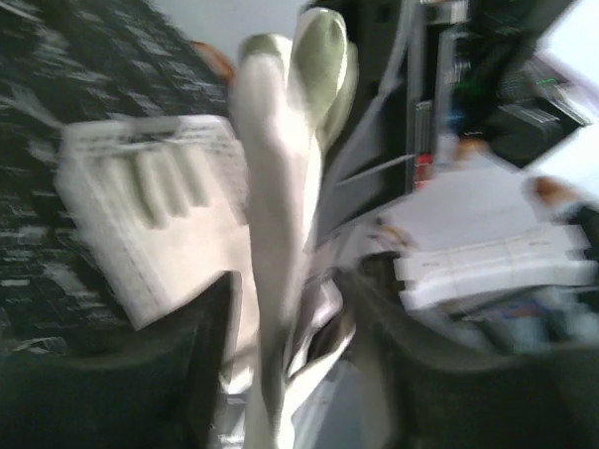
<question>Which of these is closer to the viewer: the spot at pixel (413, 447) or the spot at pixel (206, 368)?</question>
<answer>the spot at pixel (413, 447)</answer>
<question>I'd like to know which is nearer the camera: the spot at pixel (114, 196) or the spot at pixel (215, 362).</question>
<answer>the spot at pixel (215, 362)</answer>
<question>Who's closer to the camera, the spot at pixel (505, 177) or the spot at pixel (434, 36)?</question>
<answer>the spot at pixel (434, 36)</answer>
